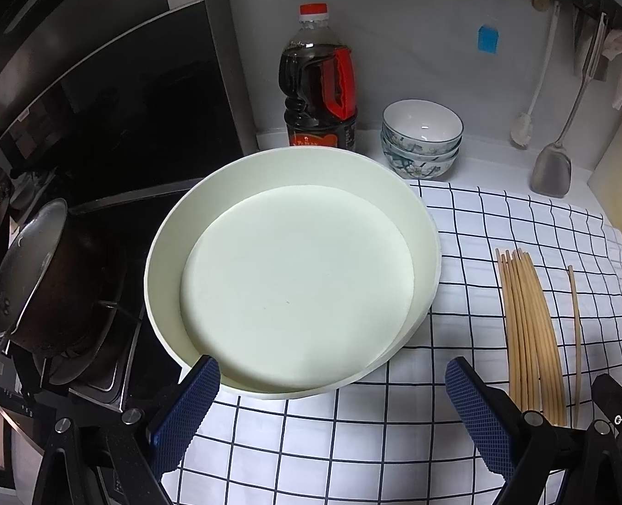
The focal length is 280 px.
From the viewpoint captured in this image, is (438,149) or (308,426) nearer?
(308,426)

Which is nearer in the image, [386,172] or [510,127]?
[386,172]

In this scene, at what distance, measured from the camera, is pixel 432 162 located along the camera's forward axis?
1.117ft

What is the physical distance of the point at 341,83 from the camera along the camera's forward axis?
29.2cm

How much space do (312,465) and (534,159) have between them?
0.603m

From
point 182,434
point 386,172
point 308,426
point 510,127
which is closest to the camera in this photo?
point 182,434

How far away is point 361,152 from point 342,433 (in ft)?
1.340

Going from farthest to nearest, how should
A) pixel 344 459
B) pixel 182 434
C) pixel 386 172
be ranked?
1. pixel 386 172
2. pixel 344 459
3. pixel 182 434

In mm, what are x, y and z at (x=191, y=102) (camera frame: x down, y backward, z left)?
(-212, -329, 168)

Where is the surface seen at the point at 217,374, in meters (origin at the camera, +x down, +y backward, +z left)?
(0.048, -0.102, 0.039)

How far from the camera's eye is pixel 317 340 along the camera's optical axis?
251mm

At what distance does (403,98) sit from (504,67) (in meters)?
0.183

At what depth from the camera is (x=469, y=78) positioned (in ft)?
1.084

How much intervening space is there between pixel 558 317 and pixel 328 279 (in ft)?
0.990

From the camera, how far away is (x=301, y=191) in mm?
366

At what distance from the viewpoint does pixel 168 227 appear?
0.953ft

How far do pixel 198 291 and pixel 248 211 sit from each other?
0.122 meters

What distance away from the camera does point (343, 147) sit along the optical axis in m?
0.364

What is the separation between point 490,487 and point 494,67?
551 mm

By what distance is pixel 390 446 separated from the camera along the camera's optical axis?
202 millimetres

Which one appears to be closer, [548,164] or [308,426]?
[308,426]

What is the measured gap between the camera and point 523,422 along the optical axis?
0.053 m

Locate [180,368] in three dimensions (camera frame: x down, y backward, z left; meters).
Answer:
(0.122, -0.266, 0.145)
